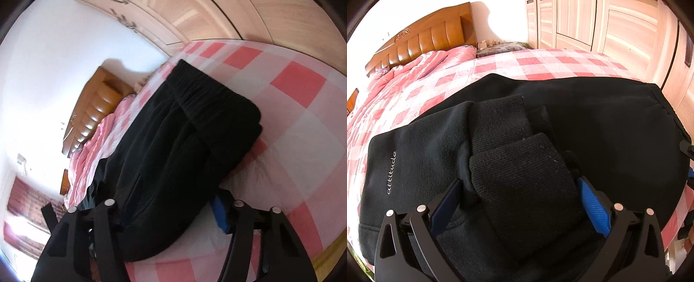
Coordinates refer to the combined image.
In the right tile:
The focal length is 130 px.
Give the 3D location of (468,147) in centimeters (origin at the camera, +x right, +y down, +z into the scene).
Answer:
(-4.2, 0.3, 10.5)

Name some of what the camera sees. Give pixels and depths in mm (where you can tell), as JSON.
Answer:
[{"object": "ribbed cuffs", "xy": [521, 174]}, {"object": "checked bed", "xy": [542, 63], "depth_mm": 292}, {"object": "black pants", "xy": [596, 130], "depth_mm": 147}]

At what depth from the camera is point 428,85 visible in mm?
288

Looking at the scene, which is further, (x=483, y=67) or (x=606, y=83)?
(x=483, y=67)

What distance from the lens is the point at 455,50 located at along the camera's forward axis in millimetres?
931

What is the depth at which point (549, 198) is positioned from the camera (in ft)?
0.277

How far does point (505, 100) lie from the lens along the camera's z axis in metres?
0.124

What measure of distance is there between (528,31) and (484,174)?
1726 mm

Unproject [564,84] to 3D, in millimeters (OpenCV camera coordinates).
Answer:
(71, -96, 194)

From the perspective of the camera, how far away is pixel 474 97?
180mm

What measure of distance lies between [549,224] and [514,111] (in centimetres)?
9.5

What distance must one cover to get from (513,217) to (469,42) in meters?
1.640

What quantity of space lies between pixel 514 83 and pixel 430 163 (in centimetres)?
16.3

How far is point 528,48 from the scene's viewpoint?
1215 millimetres

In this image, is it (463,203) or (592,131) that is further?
(592,131)

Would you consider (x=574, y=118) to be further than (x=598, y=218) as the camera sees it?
Yes

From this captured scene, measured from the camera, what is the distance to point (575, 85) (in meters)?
0.192

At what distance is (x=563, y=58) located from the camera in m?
0.317
